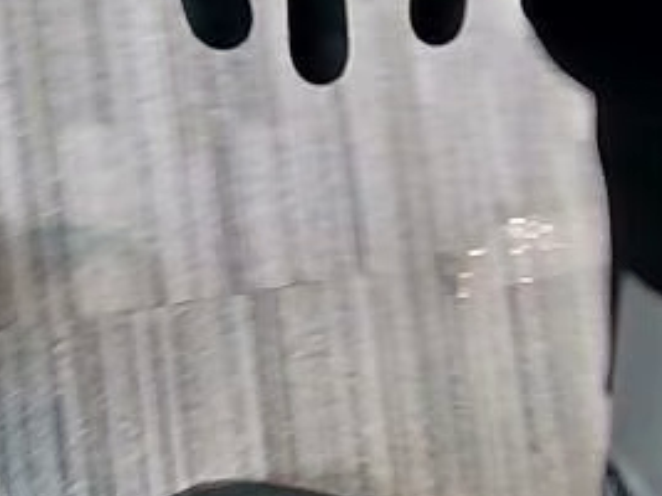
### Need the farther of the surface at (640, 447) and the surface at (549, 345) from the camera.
surface at (549, 345)

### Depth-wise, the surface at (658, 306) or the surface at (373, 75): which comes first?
surface at (658, 306)

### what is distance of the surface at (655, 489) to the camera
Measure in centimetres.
7.7

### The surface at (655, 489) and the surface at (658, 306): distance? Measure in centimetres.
2.5

